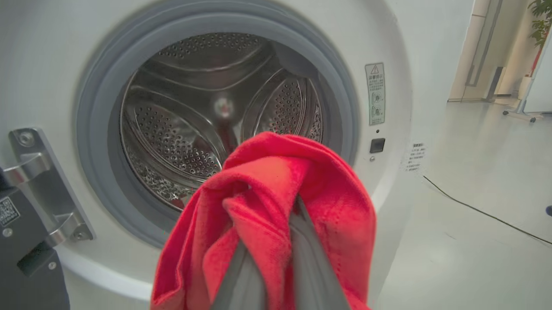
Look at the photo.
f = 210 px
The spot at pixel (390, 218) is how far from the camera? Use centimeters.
33.8 cm.

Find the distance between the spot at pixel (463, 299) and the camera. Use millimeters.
520 mm.

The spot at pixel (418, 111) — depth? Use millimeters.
260 mm.

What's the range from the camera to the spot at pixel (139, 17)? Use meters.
0.162 m.

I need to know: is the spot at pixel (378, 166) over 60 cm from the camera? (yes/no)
No.

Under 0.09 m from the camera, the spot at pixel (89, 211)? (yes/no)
No.

